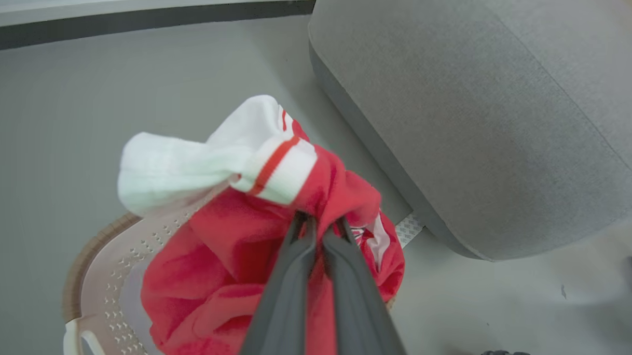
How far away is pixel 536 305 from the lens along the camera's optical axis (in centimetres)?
54.7

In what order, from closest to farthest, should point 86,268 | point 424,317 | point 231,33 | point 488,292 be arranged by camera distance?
point 86,268
point 424,317
point 488,292
point 231,33

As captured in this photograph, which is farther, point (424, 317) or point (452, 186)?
point (424, 317)

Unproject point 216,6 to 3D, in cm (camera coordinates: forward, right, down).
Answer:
(56.3, -22.4, -38.4)

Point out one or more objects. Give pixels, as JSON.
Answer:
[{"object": "clothing", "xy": [224, 257]}]

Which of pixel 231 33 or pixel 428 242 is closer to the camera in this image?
pixel 428 242

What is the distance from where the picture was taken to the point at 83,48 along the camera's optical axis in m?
0.45

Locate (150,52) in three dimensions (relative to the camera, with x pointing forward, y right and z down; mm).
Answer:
(495, -331, -250)

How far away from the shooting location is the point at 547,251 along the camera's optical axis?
1.131 ft

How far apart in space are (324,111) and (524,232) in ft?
1.41

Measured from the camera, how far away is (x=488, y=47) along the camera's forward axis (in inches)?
11.73

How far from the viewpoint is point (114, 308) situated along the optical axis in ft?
0.76

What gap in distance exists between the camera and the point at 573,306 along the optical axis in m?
0.58

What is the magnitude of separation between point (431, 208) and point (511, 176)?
14.0cm

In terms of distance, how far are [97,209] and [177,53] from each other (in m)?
0.35

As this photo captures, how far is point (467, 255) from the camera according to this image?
1.476 ft

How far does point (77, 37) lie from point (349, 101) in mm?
528

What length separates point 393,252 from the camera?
0.28 m
